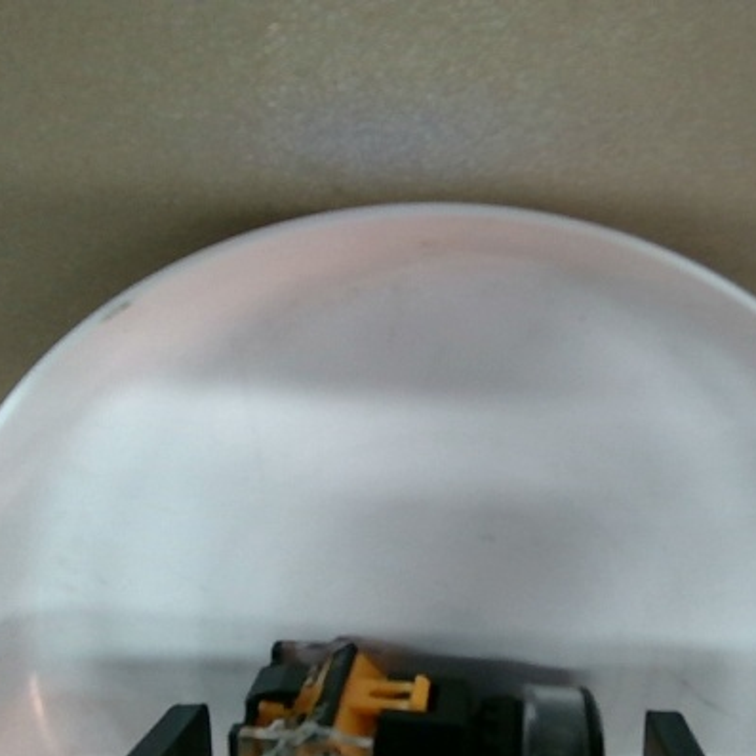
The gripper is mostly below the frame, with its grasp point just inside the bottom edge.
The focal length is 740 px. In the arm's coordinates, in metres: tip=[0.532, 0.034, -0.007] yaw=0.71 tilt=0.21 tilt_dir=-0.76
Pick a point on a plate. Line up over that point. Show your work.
Plate: pixel (509, 438)
Where the gripper would land: (434, 728)
Error right in the image ~ 0.016 m
Error up in the image ~ 0.069 m
Image right, in the arm's axes = (cos(yaw), sin(yaw)) = (cos(0.71), sin(0.71)) = (0.758, 0.652)
Image up, in the arm's axes = (-sin(yaw), cos(yaw)) = (-0.652, 0.758)
Move = error right * image right + error up * image up = 0.016 * (0.758, 0.652) + 0.069 * (-0.652, 0.758) = (-0.033, 0.063) m
Target = tip + move = (0.532, 0.034) + (-0.033, 0.063) = (0.499, 0.097) m
Length of the move = sqrt((-0.033)**2 + 0.063**2) = 0.071 m
Lined up before the move (within 0.02 m)? 0.071 >= 0.02, so no
